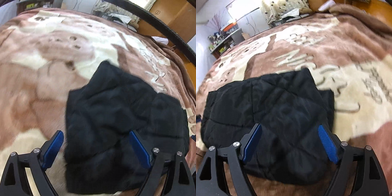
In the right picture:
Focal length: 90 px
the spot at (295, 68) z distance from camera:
33.8 cm
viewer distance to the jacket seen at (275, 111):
16.2 cm
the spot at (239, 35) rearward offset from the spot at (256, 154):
114.6 cm
